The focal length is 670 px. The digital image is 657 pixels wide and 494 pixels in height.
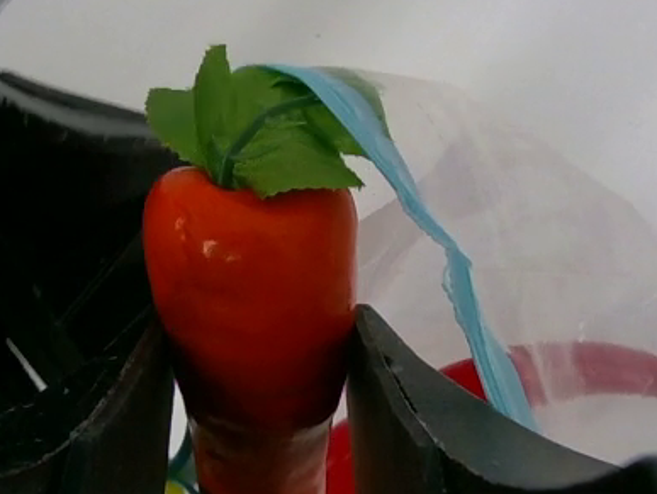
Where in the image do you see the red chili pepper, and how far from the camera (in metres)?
(603, 367), 0.303 metres

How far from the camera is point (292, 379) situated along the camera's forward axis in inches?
4.81

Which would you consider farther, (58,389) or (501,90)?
(501,90)

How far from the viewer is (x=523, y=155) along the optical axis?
1.131 ft

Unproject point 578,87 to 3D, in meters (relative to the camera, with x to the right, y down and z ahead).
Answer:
(0.127, -0.082, 0.346)

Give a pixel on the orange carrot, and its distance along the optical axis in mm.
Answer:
(247,308), 114 mm

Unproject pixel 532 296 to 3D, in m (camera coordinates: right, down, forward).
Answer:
(0.096, 0.023, 0.322)

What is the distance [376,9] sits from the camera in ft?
1.32

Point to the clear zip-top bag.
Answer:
(552,274)

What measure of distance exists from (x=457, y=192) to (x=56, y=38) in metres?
0.34

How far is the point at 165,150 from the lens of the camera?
0.15 meters

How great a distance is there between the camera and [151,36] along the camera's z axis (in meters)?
0.46

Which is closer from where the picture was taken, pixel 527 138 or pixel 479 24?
pixel 527 138

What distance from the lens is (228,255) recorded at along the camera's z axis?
0.365ft

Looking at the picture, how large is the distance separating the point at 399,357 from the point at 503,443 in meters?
0.04

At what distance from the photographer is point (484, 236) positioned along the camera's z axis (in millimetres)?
337

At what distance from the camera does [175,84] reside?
438mm

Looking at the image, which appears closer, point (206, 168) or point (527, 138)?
point (206, 168)

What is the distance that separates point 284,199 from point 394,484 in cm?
5.1

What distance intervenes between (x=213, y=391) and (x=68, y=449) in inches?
2.16
